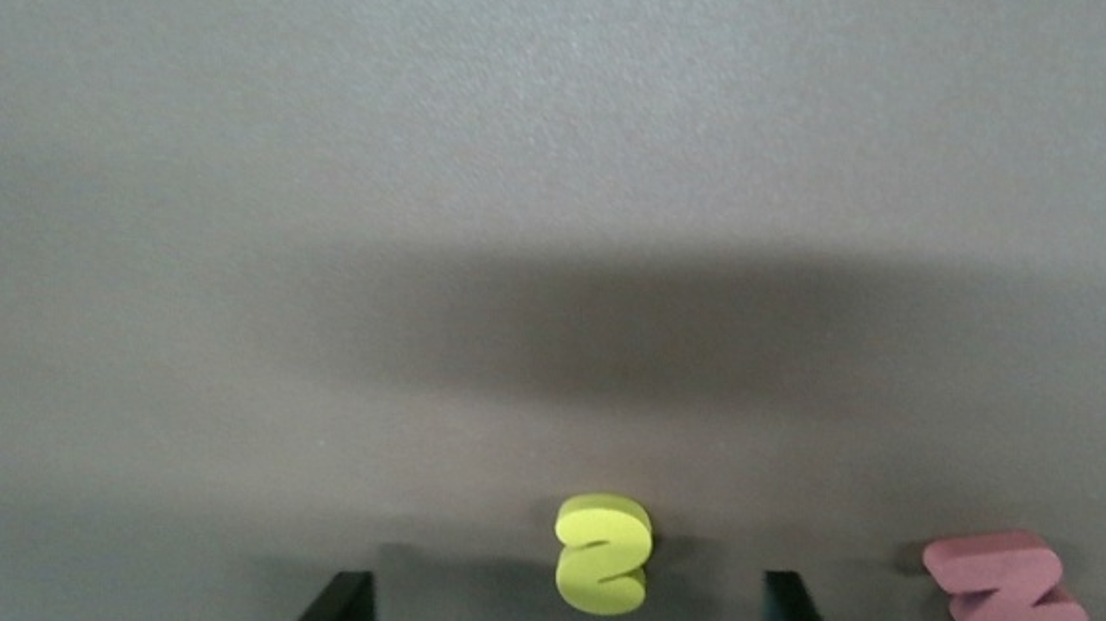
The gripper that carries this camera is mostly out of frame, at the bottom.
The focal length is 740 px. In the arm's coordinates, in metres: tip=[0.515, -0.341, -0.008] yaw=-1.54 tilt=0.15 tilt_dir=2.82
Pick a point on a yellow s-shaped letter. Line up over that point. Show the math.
Yellow s-shaped letter: pixel (604, 555)
Going straight down, the gripper lands at: (568, 594)
Gap right in the image ≈ 0.008 m
Gap up in the image ≈ 0.014 m
Image right, in the arm's axes = (cos(yaw), sin(yaw)) = (cos(-1.54), sin(-1.54)) = (0.031, -1.000)
Image up, in the arm's axes = (-sin(yaw), cos(yaw)) = (1.000, 0.031)
Move = gap right × image right + gap up × image up = 0.008 × (0.031, -1.000) + 0.014 × (1.000, 0.031) = (0.014, -0.008) m
New position = tip + move = (0.515, -0.341) + (0.014, -0.008) = (0.529, -0.349) m
Distance to move = √(0.014² + (-0.008)²) = 0.016 m
Already lined up (within 0.02 m)? 0.016 < 0.02, so yes
